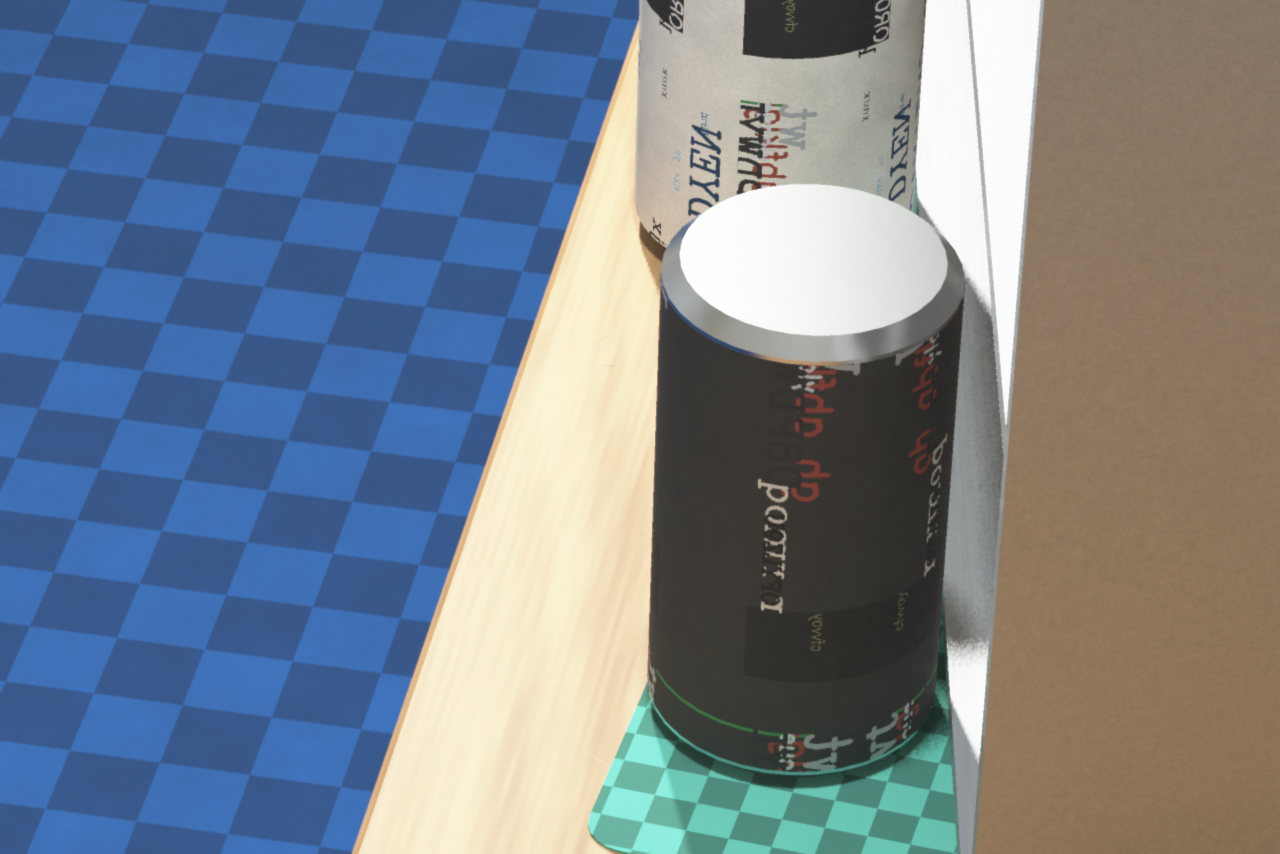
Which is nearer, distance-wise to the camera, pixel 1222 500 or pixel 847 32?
pixel 1222 500

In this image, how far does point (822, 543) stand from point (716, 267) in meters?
0.065

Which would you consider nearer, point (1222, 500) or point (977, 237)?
point (1222, 500)

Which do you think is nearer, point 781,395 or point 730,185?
point 781,395

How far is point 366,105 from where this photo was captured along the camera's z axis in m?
2.969

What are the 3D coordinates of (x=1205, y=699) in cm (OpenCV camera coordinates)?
(11.7, 5.6, 111.8)

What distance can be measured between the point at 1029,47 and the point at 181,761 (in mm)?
1360

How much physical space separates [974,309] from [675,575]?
0.186 m

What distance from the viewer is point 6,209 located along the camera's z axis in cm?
287.8

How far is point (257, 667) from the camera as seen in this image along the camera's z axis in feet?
8.436

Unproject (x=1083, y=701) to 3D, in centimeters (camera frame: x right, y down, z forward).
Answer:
(9.1, 5.7, 111.9)

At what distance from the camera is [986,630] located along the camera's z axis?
4.126 ft

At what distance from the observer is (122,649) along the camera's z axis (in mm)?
2580

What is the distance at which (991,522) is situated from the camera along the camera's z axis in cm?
129.1

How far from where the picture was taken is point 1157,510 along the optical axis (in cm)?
108.9

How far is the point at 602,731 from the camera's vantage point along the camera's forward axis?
4.056 feet

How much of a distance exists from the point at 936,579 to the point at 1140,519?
12.6 centimetres
